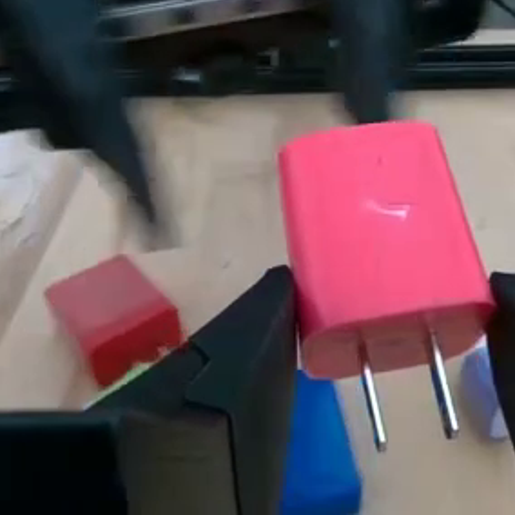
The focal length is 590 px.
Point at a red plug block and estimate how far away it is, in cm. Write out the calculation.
Pixel: (109, 307)
Endpoints: (76, 340), (157, 288)
Span in the image = sqrt((157 - 76)**2 + (340 - 288)**2) = 96 px
Real span ~ 4.3 cm
Distance = focal length * real span / span in the image = 590 * 4.3 / 96 = 26.4 cm
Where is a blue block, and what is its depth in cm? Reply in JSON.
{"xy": [323, 485], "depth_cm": 22.0}
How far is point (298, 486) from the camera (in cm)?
21.9
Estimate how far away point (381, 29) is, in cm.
14.9
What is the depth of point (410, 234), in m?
0.101
